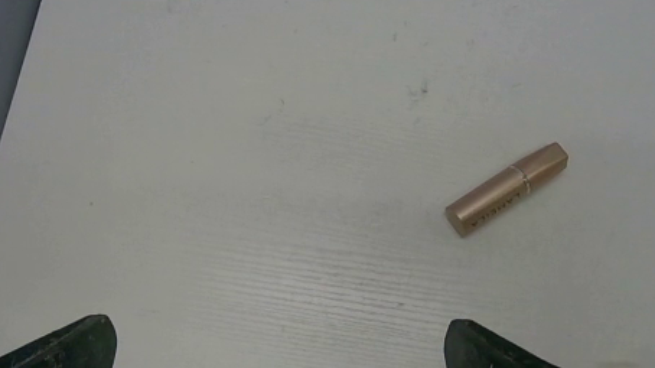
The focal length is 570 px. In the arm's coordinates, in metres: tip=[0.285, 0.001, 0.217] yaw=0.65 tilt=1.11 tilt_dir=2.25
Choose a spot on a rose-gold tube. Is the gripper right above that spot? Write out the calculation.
Rose-gold tube: at (507, 189)
Going straight down, the gripper lands at: (313, 367)
Error right in the picture ≈ 0.119 m
Error up in the picture ≈ 0.105 m
Picture right, in the arm's axes = (cos(yaw), sin(yaw)) = (cos(0.65), sin(0.65)) = (0.796, 0.605)
Picture up, in the arm's axes = (-sin(yaw), cos(yaw)) = (-0.605, 0.796)
Move = error right × picture right + error up × picture up = 0.119 × (0.796, 0.605) + 0.105 × (-0.605, 0.796) = (0.031, 0.156) m
Target = tip + move = (0.285, 0.001) + (0.031, 0.156) = (0.316, 0.157) m
Length of the move = √(0.031² + 0.156²) = 0.159 m
Lined up (within 0.02 m)? 0.159 ≥ 0.02, so no
